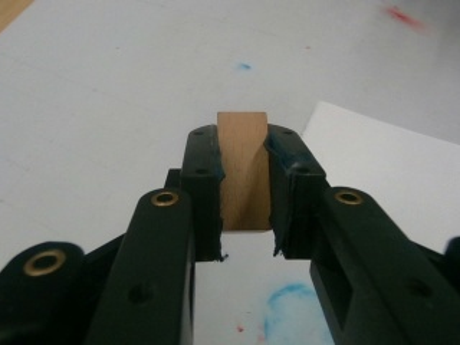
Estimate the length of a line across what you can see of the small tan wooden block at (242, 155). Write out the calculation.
Physical size ≈ 3.9 cm
Endpoints: (241, 113), (246, 229)
Size in pixels = sqrt((246 - 241)^2 + (229 - 113)^2) = 116 px
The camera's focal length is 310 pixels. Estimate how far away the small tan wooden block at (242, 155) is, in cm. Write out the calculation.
Distance = focal length * physical size / size in pixels = 310 * 3.9 / 116 = 10.4 cm
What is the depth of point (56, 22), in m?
0.332
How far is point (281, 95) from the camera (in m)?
0.258
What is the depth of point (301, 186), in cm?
8.2
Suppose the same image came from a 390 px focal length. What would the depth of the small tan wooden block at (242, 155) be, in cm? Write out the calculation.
Distance = focal length * physical size / size in pixels = 390 * 3.9 / 116 = 13.1 cm
